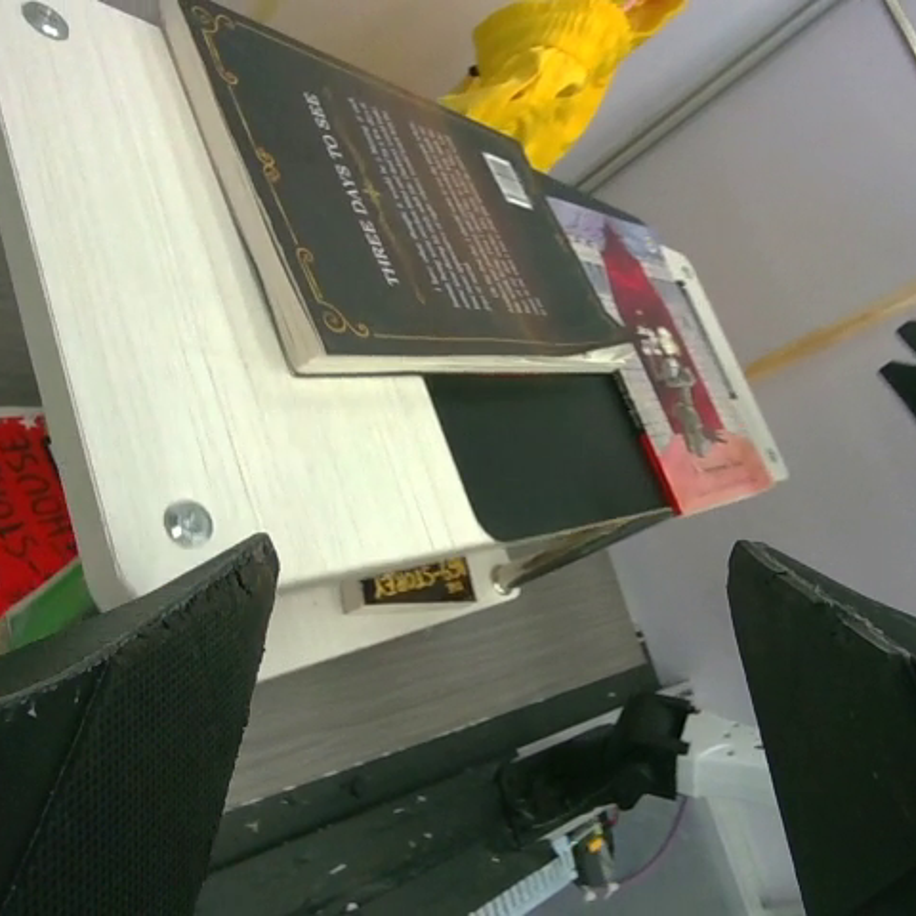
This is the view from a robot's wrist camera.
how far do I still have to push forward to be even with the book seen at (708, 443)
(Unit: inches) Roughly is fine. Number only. 8
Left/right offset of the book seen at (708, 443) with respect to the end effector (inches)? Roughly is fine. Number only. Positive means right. 4
